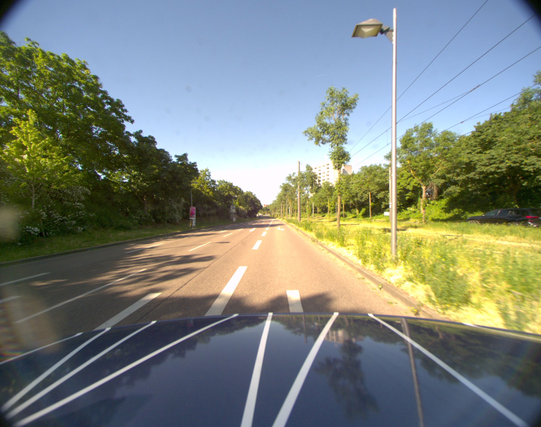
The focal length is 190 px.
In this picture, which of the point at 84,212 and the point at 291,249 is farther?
the point at 84,212

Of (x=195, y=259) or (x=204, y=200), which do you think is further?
(x=204, y=200)

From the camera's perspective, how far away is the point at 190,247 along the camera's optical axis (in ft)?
35.8

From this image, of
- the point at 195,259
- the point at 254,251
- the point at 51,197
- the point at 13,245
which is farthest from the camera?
the point at 51,197

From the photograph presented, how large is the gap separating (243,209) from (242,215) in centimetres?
438

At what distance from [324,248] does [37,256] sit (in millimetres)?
12722

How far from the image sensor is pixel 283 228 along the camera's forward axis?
71.2ft

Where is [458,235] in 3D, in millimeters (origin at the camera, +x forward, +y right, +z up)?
(11177, 10874, -1272)

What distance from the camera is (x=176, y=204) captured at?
29.4 meters

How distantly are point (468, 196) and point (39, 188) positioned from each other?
1959 inches

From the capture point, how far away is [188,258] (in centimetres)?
798

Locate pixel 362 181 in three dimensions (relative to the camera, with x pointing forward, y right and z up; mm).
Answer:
(28108, 13259, 4557)

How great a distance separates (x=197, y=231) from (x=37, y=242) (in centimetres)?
1293

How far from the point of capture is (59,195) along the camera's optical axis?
14141 mm

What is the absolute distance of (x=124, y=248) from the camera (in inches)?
463

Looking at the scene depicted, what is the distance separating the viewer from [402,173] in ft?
124

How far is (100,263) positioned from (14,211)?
7.86 m

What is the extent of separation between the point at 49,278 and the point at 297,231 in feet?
48.8

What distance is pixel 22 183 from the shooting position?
11617mm

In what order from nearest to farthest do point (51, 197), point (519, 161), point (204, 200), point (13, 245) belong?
1. point (13, 245)
2. point (51, 197)
3. point (519, 161)
4. point (204, 200)

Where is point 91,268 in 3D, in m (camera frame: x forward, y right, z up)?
(6.90, -6.38, -1.98)

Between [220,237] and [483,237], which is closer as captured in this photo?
[483,237]

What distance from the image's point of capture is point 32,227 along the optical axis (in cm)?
1025
